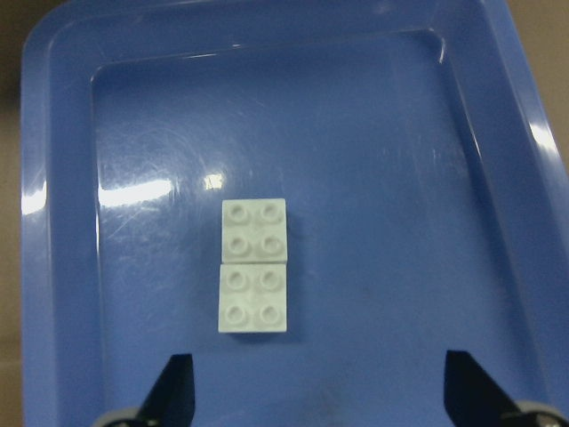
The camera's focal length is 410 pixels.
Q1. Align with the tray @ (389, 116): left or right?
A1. To reach the tray @ (389, 116), the hand has to go right.

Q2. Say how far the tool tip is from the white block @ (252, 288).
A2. The distance separating the white block @ (252, 288) from the fingertips is 5.1 centimeters.

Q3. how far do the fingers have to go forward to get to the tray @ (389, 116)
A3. The axial distance from the jaws to the tray @ (389, 116) is 9.3 centimeters.

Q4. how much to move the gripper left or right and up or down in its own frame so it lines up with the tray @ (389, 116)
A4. To center the tray @ (389, 116) on the tool axis, the gripper moves 4.9 centimeters to the right and 10.8 centimeters up.

